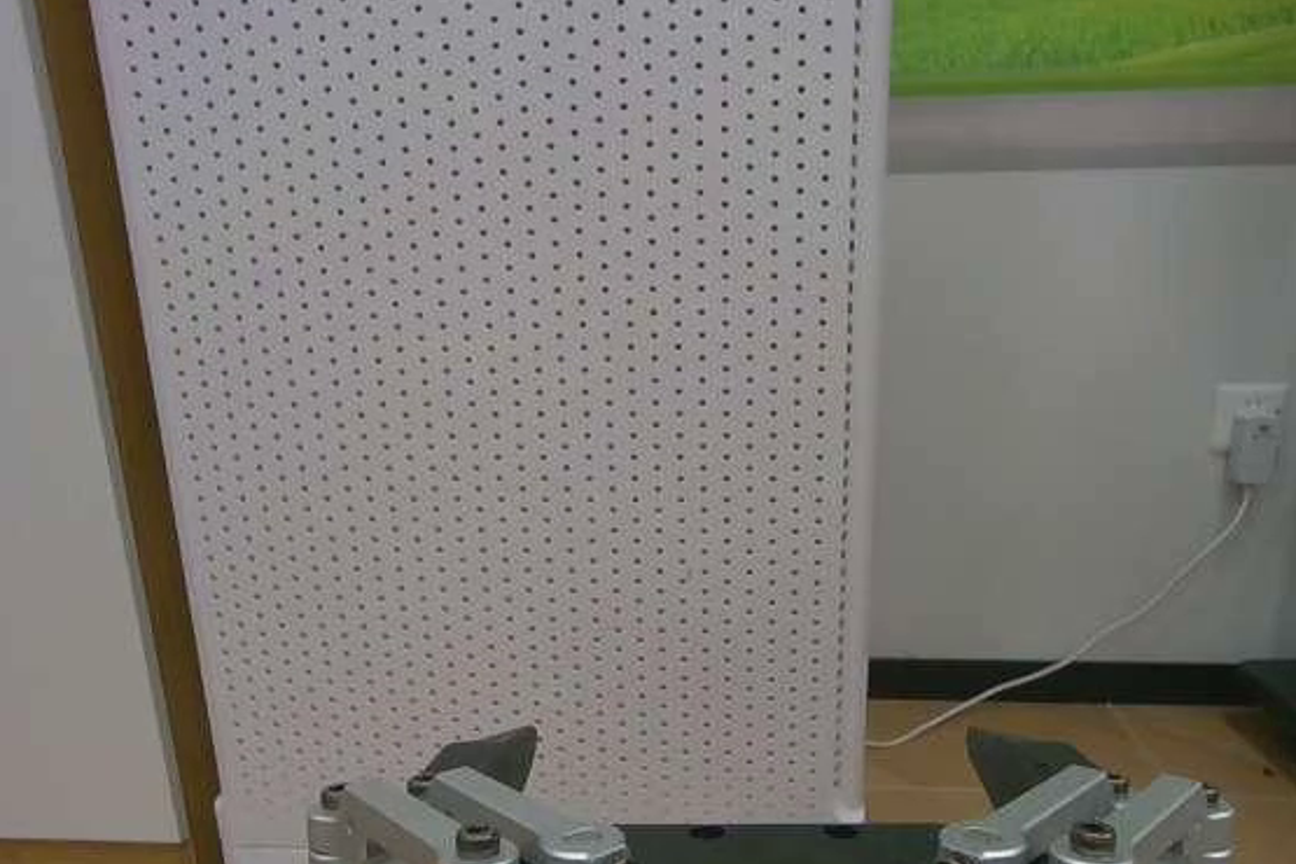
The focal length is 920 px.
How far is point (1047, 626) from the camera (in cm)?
124.4
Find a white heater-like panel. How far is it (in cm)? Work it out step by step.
Pixel: (493, 384)
Endpoints: (162, 423), (869, 423)
Apparent size = 869 - 162 = 707 px
True size ≈ 54.1 cm
Depth = focal length · true size / apparent size = 920 · 54.1 / 707 = 70.4 cm
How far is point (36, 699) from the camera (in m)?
0.808
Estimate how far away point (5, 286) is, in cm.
70.9
